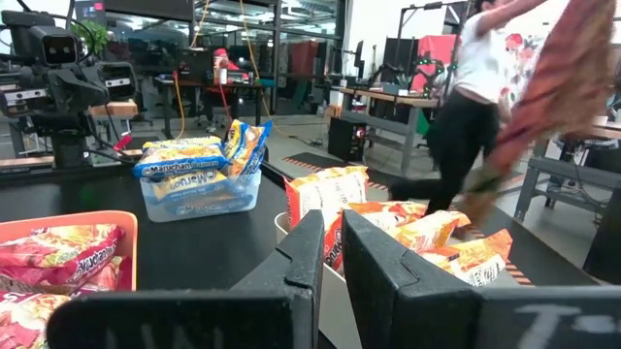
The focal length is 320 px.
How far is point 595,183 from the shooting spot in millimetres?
2154

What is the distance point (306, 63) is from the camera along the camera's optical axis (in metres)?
4.80

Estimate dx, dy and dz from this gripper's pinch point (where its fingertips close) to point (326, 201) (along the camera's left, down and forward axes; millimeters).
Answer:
(-7, 10, 205)

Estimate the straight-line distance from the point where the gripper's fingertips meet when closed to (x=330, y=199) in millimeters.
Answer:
208

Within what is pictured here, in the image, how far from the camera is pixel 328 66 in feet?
15.87

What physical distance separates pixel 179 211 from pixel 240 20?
4387 millimetres

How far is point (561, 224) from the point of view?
2.52 metres

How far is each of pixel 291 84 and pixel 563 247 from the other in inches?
151.49

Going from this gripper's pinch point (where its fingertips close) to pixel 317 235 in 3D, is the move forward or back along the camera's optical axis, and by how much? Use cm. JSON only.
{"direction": "back", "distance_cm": 2.5}

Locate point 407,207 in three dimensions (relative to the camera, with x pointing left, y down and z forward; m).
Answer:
(-0.087, 0.031, 0.278)

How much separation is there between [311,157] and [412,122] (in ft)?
3.68

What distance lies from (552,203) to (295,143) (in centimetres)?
266.6

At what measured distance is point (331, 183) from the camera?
0.32 meters

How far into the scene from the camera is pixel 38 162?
0.59 m

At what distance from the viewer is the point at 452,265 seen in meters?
0.23

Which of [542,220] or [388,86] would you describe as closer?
[542,220]

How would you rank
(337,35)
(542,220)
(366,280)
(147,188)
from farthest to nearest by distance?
(337,35) → (542,220) → (147,188) → (366,280)

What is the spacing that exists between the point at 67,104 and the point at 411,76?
11.254 feet

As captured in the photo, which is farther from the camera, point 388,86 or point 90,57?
point 388,86

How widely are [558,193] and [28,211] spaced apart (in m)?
3.27

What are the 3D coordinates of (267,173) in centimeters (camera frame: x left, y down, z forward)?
(8.6, 0.1, 66.5)

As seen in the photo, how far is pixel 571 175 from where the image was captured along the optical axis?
7.461 ft

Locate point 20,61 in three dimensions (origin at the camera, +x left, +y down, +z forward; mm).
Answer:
(388, -149, 424)

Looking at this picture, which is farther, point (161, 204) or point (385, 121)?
point (385, 121)

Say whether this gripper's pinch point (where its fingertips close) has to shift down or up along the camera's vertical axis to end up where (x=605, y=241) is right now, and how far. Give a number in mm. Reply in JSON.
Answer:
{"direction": "down", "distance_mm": 396}

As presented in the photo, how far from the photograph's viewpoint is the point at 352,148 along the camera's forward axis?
369.5 cm

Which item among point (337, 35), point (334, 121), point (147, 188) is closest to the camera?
point (147, 188)
